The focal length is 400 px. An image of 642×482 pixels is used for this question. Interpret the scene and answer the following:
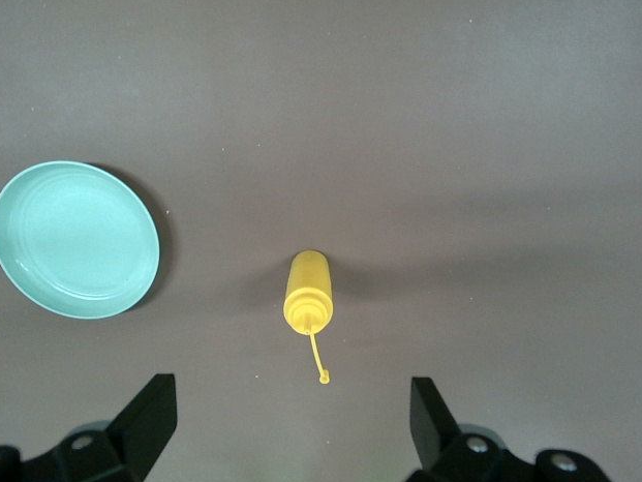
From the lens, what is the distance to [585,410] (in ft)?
1.907

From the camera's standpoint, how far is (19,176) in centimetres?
45.6

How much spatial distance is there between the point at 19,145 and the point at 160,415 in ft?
1.592

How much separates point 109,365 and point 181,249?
205 millimetres

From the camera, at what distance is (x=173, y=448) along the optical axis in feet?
1.948

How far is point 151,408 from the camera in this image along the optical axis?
0.129 m

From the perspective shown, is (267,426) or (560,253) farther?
(267,426)

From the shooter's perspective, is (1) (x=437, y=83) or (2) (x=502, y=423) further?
(2) (x=502, y=423)

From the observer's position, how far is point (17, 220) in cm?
48.5

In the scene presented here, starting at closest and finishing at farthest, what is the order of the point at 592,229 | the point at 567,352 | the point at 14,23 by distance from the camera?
the point at 14,23 < the point at 592,229 < the point at 567,352

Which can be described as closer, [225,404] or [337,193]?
[337,193]

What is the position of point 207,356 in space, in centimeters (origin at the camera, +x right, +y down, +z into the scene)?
(-15.7, 15.9, 55.2)

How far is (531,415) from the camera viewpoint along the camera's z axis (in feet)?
1.911

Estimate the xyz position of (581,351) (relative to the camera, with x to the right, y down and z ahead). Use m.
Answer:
(0.365, 0.154, 0.553)

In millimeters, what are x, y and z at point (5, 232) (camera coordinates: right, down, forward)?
(-383, -11, 483)

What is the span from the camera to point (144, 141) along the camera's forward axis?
1.549 ft

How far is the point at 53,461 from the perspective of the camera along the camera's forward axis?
0.100 m

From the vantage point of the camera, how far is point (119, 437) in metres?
0.113

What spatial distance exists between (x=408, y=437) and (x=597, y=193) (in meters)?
0.422

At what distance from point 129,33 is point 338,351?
463 mm

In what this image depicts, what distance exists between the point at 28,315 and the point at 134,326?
142 millimetres

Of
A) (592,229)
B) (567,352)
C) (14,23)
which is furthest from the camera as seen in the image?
(567,352)

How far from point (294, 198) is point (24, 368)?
0.449 metres
